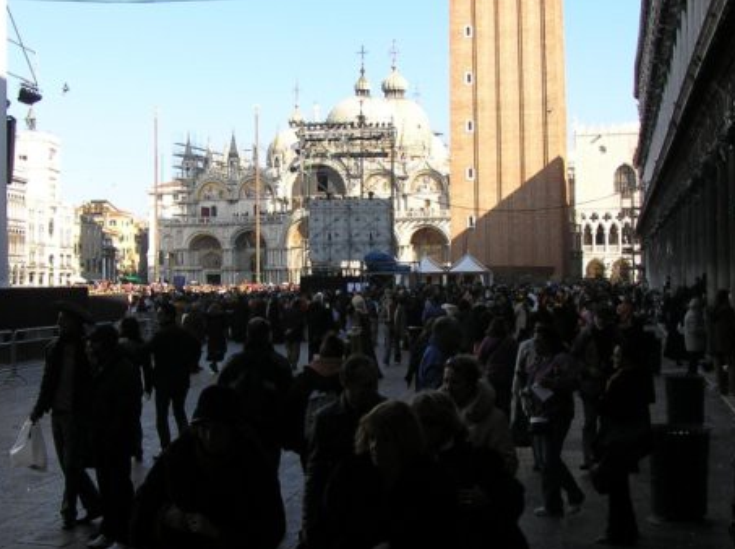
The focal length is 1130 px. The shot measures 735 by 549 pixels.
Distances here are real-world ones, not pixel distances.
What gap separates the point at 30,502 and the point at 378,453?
18.8 ft

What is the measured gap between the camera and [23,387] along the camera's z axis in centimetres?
1773

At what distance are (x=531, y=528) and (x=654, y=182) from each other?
38.2 metres

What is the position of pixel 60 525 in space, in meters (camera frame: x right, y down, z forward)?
(-2.11, 1.72, 7.75)

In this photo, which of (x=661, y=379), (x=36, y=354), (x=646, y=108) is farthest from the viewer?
(x=646, y=108)

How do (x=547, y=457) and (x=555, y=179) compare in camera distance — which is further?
(x=555, y=179)

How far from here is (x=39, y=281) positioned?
76549 millimetres

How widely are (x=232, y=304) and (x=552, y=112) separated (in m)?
39.8

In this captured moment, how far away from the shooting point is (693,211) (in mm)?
30471

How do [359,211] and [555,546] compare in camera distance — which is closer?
[555,546]

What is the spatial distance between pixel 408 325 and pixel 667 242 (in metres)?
23.9

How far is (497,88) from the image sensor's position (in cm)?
6693

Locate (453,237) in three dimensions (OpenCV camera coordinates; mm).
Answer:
(5149, -2200, 68328)

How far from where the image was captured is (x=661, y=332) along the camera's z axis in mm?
30002

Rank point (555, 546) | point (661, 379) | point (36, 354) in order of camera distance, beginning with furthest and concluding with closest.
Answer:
point (36, 354) → point (661, 379) → point (555, 546)

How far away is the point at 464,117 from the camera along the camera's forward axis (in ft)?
220

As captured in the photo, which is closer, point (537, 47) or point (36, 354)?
point (36, 354)

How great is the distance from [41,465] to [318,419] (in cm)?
365

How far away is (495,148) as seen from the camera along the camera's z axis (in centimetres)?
6722

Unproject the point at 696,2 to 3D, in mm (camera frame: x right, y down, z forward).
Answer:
(7084, -5857, 24623)

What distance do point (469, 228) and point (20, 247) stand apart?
29.5m

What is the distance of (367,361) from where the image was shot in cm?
525

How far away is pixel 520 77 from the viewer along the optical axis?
220 ft
